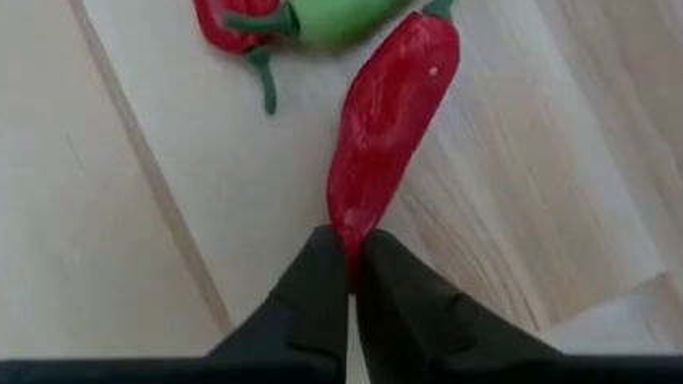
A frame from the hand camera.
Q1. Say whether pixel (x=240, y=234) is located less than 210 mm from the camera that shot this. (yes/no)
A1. Yes.

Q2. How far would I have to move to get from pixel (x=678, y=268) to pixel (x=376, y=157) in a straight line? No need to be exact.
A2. Around 69 mm.

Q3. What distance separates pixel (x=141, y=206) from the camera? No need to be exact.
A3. Around 108 mm.

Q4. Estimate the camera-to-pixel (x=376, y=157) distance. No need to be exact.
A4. Around 97 mm.

